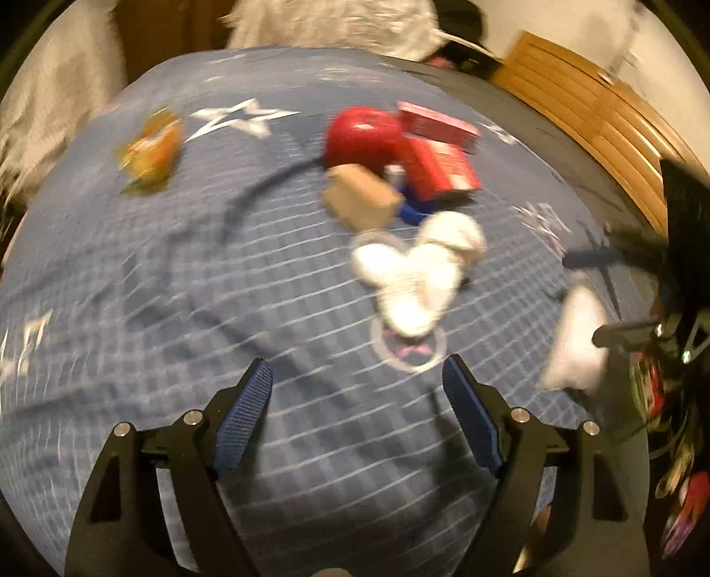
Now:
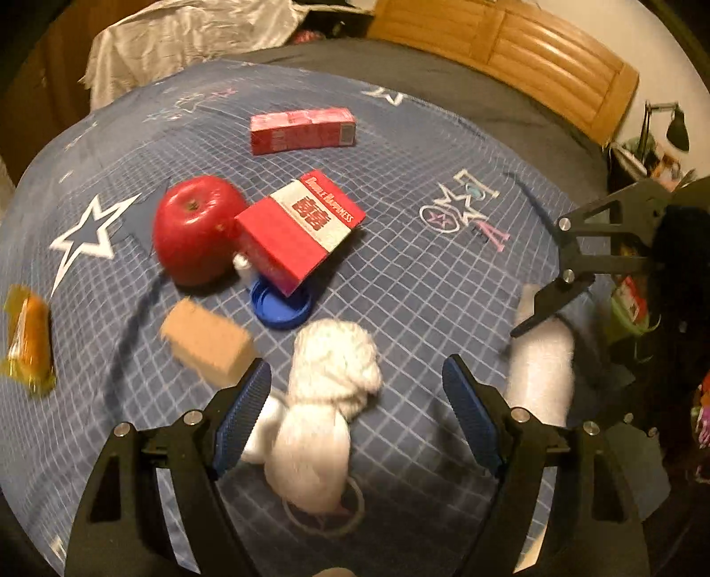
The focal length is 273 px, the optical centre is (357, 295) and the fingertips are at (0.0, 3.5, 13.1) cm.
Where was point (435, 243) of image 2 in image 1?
[519, 226]
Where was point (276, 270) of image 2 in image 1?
[424, 179]
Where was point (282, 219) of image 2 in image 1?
[432, 156]
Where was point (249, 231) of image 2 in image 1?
[412, 149]
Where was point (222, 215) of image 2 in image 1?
[391, 136]
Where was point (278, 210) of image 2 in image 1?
[431, 151]
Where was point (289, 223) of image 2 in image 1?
[436, 160]
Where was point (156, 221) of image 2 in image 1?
[332, 122]
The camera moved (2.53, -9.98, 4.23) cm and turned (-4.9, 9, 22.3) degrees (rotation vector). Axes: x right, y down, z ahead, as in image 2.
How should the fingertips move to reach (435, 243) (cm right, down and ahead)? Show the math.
Same point in image 1: (519, 226)
Lens distortion: too large to triangulate
Estimated depth ≈ 21.0 cm
Right of the camera ≈ 6.2 cm
Down from the camera ≈ -4.1 cm
From the fingertips = (right, down, depth) − fingertips = (6.2, -4.1, 21.0) − (0.0, 3.5, 13.1) = (6.2, -7.6, 7.9) cm
Would the fingertips close on that exact spot? no
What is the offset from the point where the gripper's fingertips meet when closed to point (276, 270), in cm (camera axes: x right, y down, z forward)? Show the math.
Same point in image 1: (424, 179)
Lens distortion: too large to triangulate
Estimated depth ≈ 15.0 cm
Right of the camera ≈ -4.6 cm
Down from the camera ≈ -1.4 cm
From the fingertips = (right, down, depth) − fingertips = (-4.6, -1.4, 15.0) − (0.0, 3.5, 13.1) = (-4.6, -4.9, 1.9) cm
Would the fingertips close on that exact spot? no
